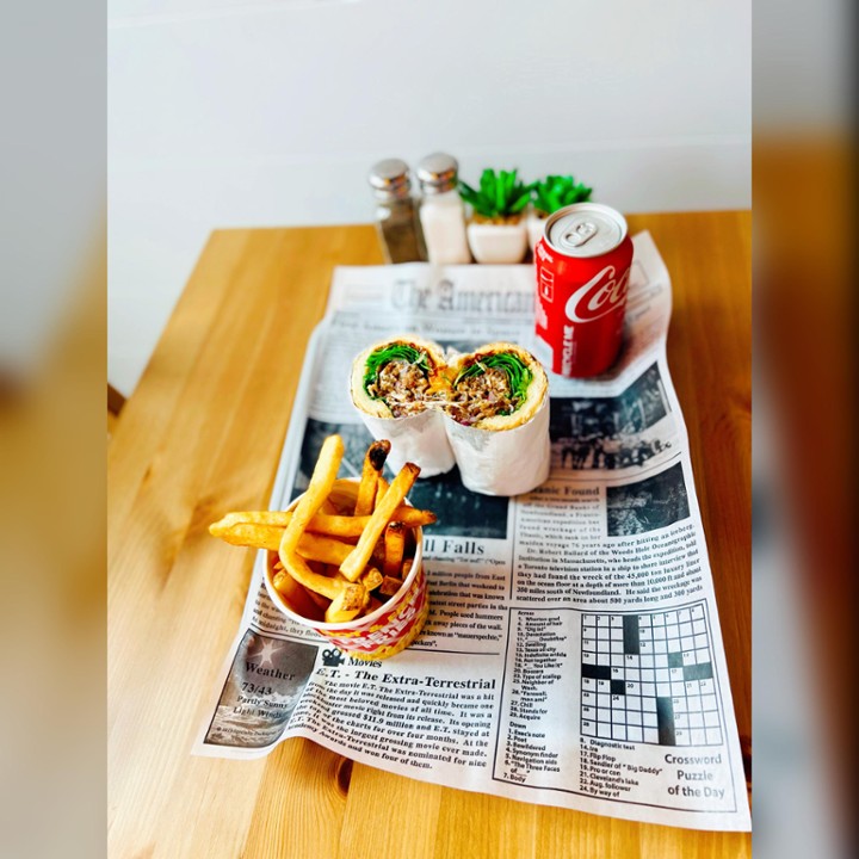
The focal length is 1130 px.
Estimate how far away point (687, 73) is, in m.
0.847
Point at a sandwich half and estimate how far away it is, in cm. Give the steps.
Pixel: (405, 401)
Edges: (384, 340), (430, 476)
Size in pixels = sqrt((430 - 384)^2 + (476 - 340)^2) = 144 px
Actual size ≈ 9.1 cm
Depth = focal length * actual size / size in pixels = 1130 * 9.1 / 144 = 71.4 cm
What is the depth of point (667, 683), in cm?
65.4
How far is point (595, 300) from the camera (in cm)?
73.5
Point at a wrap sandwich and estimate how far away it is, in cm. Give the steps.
Pixel: (499, 419)
Edges: (492, 344), (506, 494)
Size in pixels = sqrt((506 - 492)^2 + (494 - 344)^2) = 151 px
Actual size ≈ 9.4 cm
Depth = focal length * actual size / size in pixels = 1130 * 9.4 / 151 = 70.3 cm
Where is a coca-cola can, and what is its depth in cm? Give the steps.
Pixel: (582, 288)
Edges: (579, 377), (587, 203)
Size in pixels = sqrt((587 - 579)^2 + (377 - 203)^2) = 174 px
Actual size ≈ 11.4 cm
Depth = focal length * actual size / size in pixels = 1130 * 11.4 / 174 = 74.0 cm
